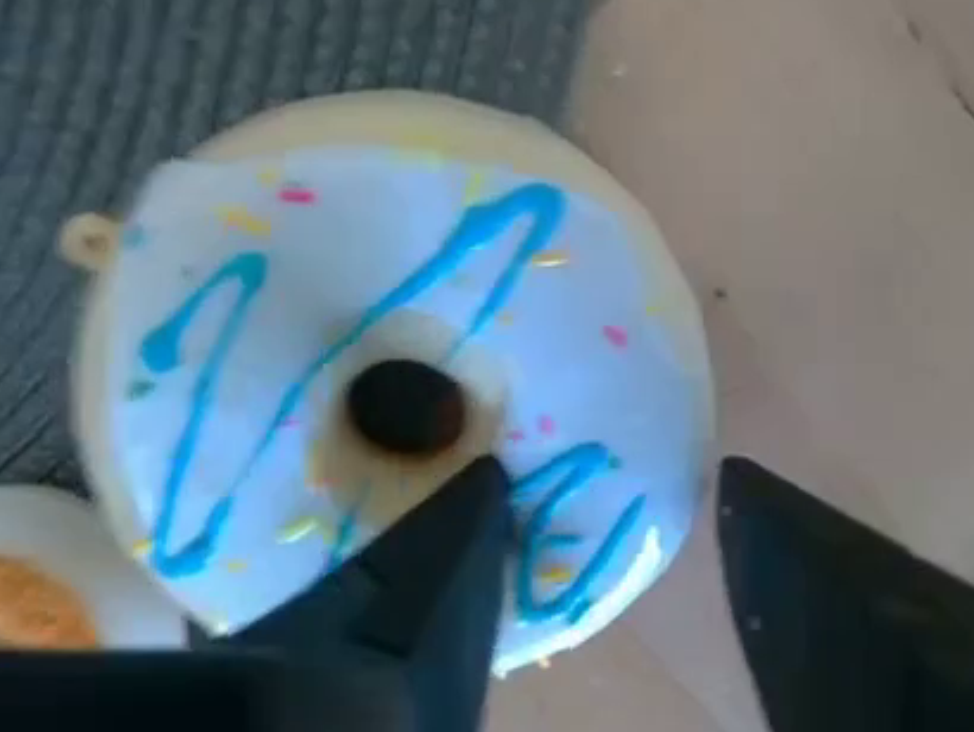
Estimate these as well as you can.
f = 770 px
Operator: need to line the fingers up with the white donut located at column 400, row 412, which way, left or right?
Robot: left
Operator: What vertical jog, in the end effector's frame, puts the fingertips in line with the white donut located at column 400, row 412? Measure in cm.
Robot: 1.6 cm up
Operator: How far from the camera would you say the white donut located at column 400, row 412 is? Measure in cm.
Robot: 10.1 cm
